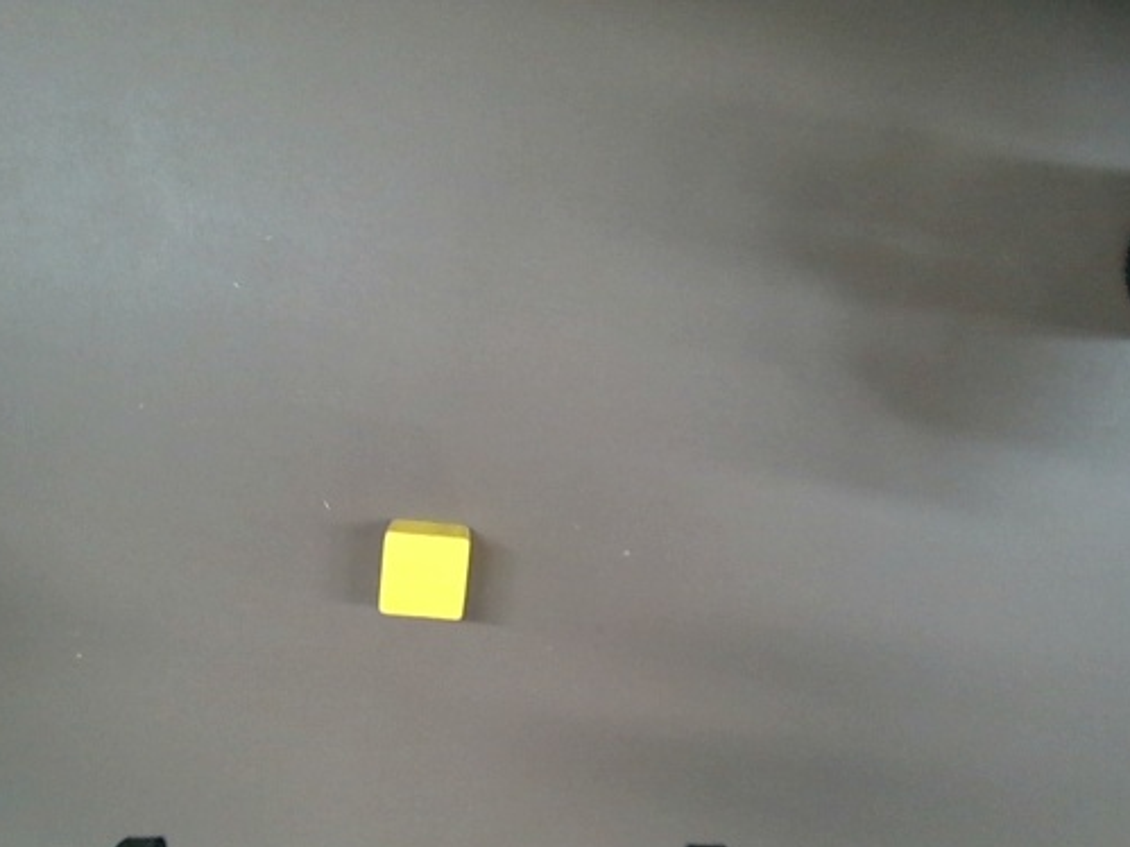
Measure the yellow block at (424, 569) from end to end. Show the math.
Actual size ~ 5.6 cm
Edges: (421, 617), (428, 523)
Size in the image = sqrt((428 - 421)**2 + (617 - 523)**2) = 94 px
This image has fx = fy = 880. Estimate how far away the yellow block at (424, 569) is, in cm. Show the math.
Distance from the camera = focal length * actual size / size in the image = 880 * 5.6 / 94 = 52.4 cm
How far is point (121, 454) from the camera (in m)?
0.550
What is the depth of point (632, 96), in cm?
51.0
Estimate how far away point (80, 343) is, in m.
0.537
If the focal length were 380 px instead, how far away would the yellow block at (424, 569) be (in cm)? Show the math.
Distance from the camera = focal length * actual size / size in the image = 380 * 5.6 / 94 = 22.6 cm
